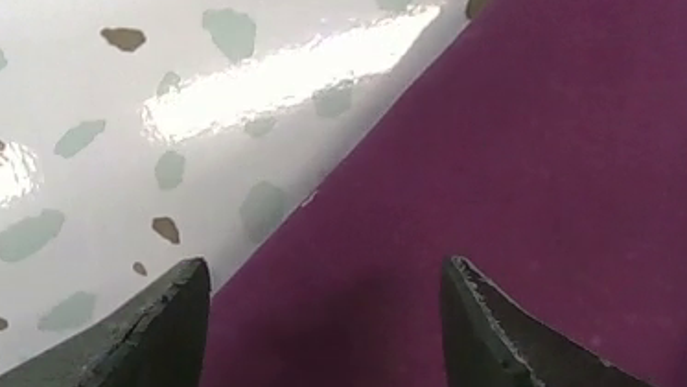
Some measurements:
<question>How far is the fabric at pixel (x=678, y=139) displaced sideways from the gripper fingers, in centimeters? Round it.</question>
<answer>right by 9 cm</answer>
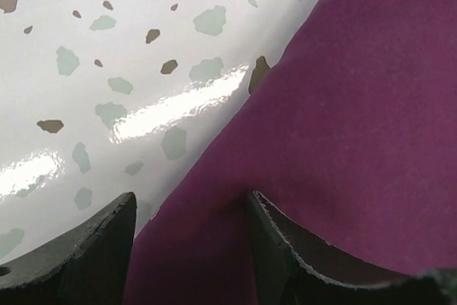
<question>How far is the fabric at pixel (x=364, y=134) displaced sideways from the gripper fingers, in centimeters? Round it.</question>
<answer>right by 8 cm</answer>
